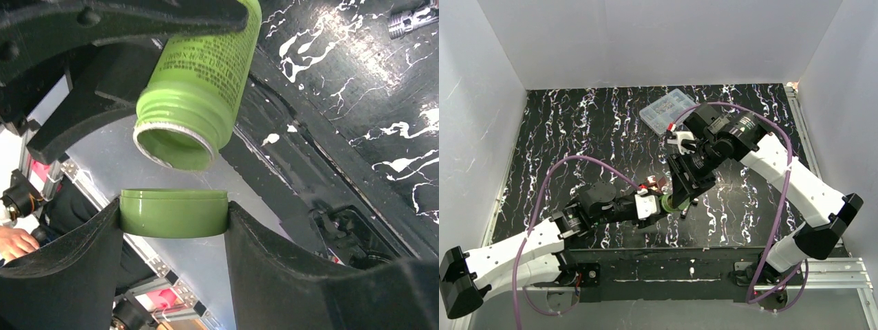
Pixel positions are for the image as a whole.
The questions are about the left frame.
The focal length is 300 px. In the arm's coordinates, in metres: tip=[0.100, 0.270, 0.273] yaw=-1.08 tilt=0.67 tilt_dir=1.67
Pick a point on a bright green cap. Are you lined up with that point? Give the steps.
Bright green cap: at (173, 213)
Spot straight below the gripper: (315, 69)
Offset right in the image: about 0.016 m (measured parallel to the ground, though from here the point appears left of the landing spot)
Offset up in the image: about 0.021 m (measured parallel to the ground, though from here the point appears below the landing spot)
Image right, in the arm's axes = (cos(yaw), sin(yaw)) = (cos(-1.08), sin(-1.08)) = (0.471, -0.882)
Image up, in the arm's axes = (-sin(yaw), cos(yaw)) = (0.882, 0.471)
Move = offset right * image right + offset up * image up = 0.016 * (0.471, -0.882) + 0.021 * (0.882, 0.471) = (0.026, -0.004) m
New position = tip + move = (0.100, 0.270) + (0.026, -0.004) = (0.126, 0.266) m
Length of the move = sqrt(0.026^2 + (-0.004)^2) = 0.026 m
Lined up (within 0.02 m)? 0.026 >= 0.02, so no
